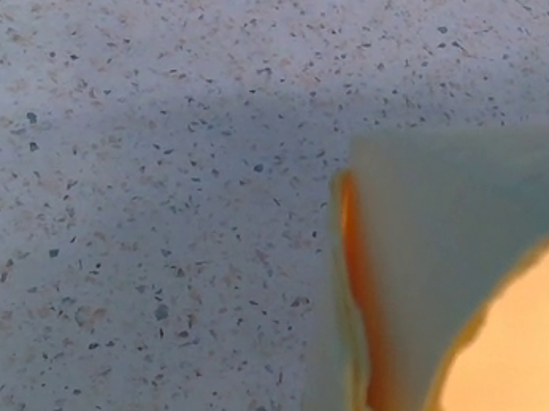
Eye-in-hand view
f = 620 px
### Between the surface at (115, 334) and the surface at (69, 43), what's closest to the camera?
The surface at (115, 334), I think.

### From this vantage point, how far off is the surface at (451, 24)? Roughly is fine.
That's 27 cm.

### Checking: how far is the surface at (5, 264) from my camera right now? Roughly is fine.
19 cm.

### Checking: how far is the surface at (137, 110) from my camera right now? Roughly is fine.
It's 23 cm away.

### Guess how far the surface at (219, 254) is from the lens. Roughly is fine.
20 cm or so.

